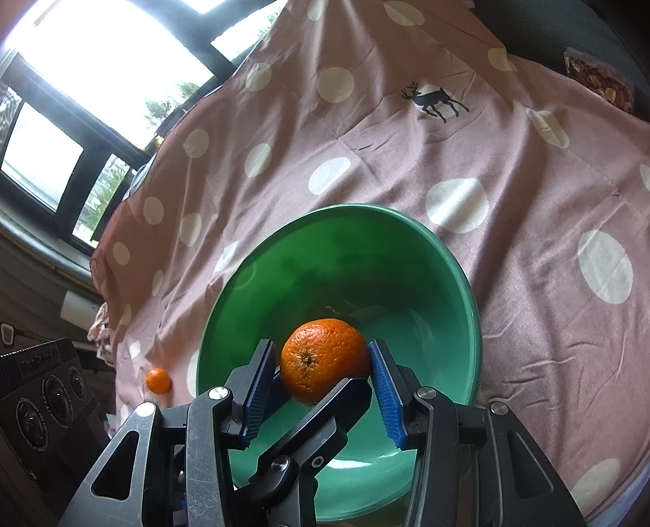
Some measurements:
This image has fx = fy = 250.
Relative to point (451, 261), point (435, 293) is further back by 0.046 m.
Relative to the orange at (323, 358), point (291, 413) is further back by 0.088 m.
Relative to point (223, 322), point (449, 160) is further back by 0.038 m.
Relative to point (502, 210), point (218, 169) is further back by 0.289 m.
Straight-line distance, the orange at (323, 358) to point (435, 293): 0.095 m.
